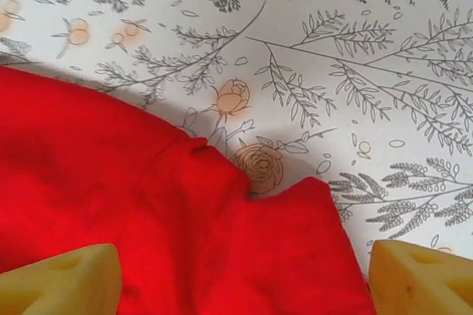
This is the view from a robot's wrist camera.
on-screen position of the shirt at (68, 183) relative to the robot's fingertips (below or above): above
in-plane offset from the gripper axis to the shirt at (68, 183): left 84 millimeters / down 40 millimeters
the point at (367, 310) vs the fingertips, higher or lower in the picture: lower
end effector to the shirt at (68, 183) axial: 88 millimeters
